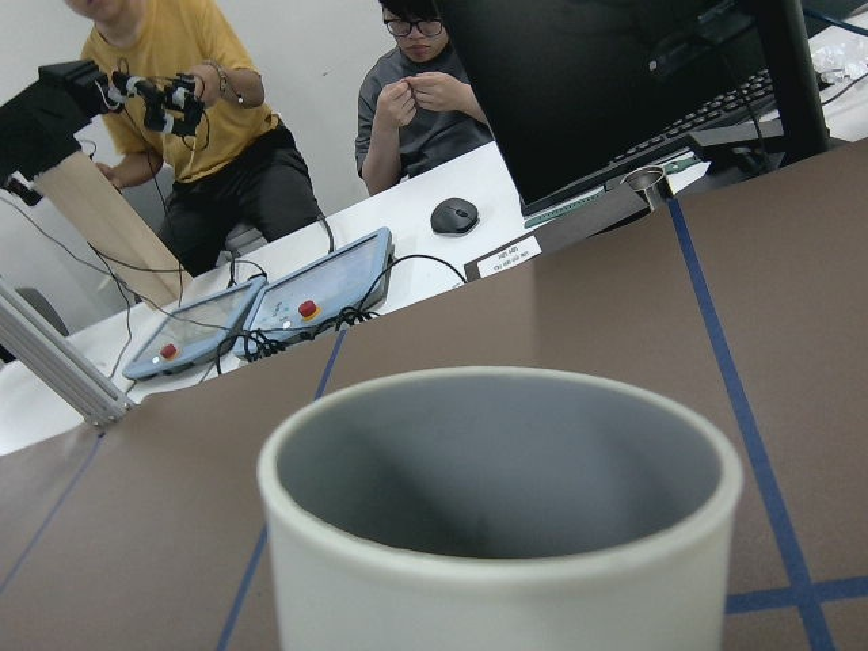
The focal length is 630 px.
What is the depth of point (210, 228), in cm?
187.0
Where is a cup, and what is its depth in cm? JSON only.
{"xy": [471, 507], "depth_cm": 15.8}
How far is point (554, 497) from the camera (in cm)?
15.1
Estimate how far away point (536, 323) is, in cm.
58.7
